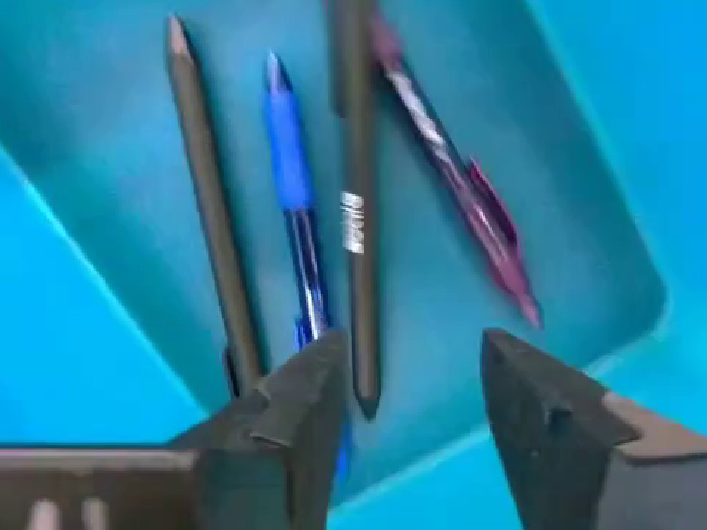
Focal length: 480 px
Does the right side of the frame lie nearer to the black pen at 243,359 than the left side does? no
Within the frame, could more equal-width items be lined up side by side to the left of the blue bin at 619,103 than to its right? yes
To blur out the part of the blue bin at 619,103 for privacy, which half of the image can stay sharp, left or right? left
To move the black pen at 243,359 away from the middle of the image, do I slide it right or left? left
